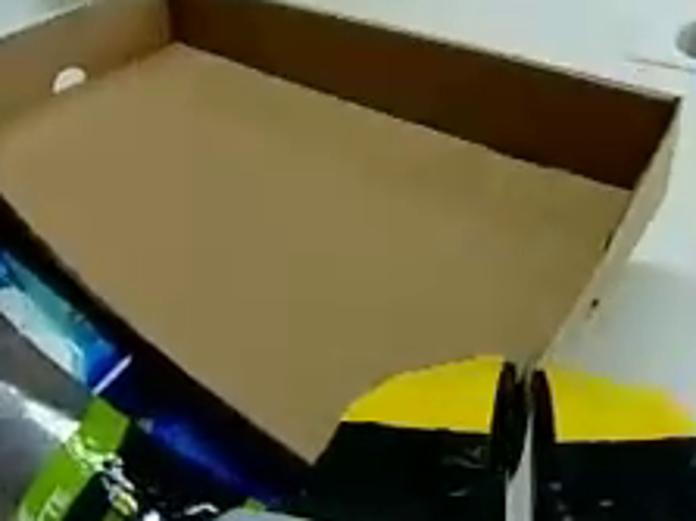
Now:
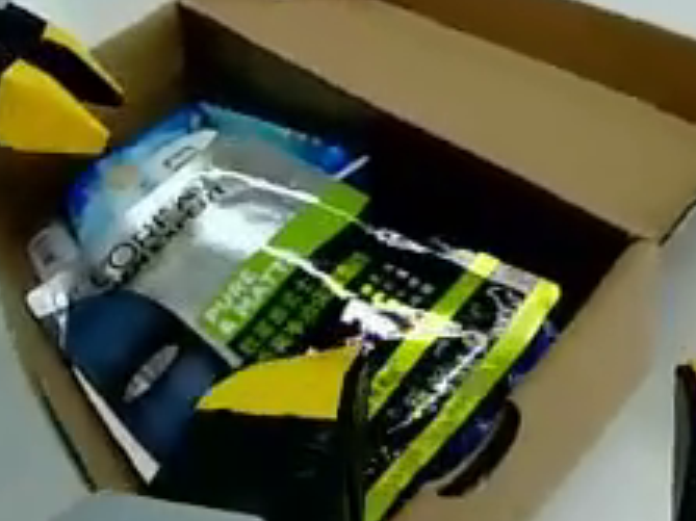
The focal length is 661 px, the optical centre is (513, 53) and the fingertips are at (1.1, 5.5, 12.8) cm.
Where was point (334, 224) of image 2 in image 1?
[118, 427]
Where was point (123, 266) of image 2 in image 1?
out of view
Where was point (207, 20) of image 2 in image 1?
out of view
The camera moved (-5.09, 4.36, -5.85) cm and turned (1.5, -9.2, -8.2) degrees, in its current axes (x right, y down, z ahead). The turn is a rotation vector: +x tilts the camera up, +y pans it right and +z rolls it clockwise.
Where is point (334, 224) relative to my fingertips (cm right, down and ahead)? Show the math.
Same point in image 1: (118, 427)
Lens distortion: too large to triangulate
Depth ≈ 21.3 cm
Right of the camera ≈ -6.1 cm
Down from the camera ≈ 5.8 cm
From the fingertips = (right, down, depth) − fingertips = (-6.1, 5.8, 21.3) − (1.1, 5.5, 12.8) = (-7.2, 0.3, 8.5) cm
If I closed now, would that point be between the fingertips? no
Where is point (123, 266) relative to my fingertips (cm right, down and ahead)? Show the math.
Same point in image 1: out of view, so can't triangulate
Depth ≈ 19.9 cm
Right of the camera ≈ -14.1 cm
Down from the camera ≈ 7.7 cm
From the fingertips = (right, down, depth) − fingertips = (-14.1, 7.7, 19.9) − (1.1, 5.5, 12.8) = (-15.2, 2.2, 7.1) cm
If I closed now, would that point be between the fingertips? no
